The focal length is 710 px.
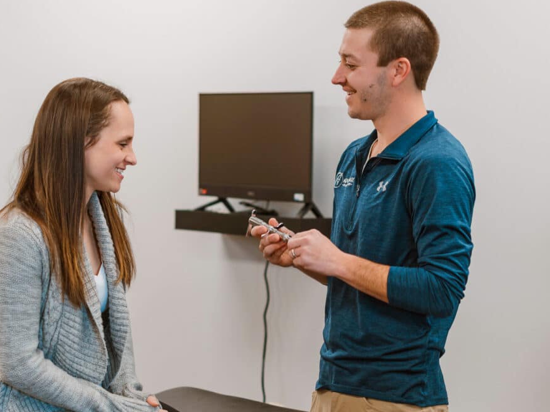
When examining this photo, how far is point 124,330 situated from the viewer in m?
1.92

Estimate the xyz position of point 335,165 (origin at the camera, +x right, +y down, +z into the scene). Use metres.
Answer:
(0.28, -0.19, 3.32)

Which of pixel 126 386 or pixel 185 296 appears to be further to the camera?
pixel 185 296

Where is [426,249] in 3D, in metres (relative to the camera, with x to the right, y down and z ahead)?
(0.33, 0.09, 1.55)

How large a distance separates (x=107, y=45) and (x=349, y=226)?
2658 mm

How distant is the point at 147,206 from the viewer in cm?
397

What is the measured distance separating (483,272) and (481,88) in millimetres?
758

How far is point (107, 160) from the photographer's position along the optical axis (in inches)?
73.4

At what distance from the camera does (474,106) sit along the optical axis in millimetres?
2946

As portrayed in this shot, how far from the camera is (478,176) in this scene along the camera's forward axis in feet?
9.66

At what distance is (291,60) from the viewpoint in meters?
3.42

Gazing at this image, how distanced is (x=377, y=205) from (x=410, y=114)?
253 millimetres

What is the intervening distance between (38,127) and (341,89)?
5.58ft

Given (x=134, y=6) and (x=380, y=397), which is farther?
(x=134, y=6)

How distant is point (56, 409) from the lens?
1783mm

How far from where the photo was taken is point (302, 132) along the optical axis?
10.3 ft

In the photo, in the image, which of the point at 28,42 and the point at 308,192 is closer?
the point at 308,192

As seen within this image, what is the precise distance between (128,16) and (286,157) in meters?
1.39

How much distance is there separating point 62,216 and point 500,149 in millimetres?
1846

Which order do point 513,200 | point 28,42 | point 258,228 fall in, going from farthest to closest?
point 28,42, point 513,200, point 258,228

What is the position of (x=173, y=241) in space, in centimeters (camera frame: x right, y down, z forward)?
(-55, 19, 389)

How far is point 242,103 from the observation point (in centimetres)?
329

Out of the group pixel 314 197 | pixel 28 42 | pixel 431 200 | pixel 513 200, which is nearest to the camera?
pixel 431 200
